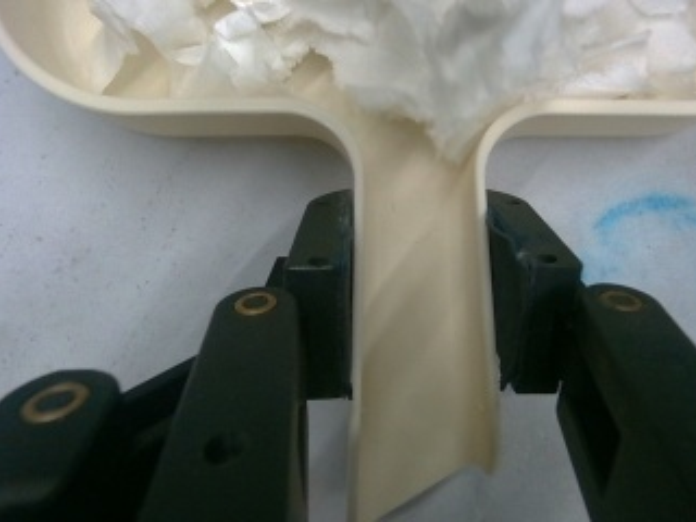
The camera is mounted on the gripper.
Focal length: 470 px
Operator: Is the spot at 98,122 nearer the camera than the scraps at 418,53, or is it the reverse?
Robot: The scraps at 418,53.
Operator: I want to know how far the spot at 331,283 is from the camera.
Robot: ~7.1 centimeters.
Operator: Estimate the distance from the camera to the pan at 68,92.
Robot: ~9.3 centimeters.
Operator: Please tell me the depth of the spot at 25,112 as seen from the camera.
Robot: ~12.0 centimeters.
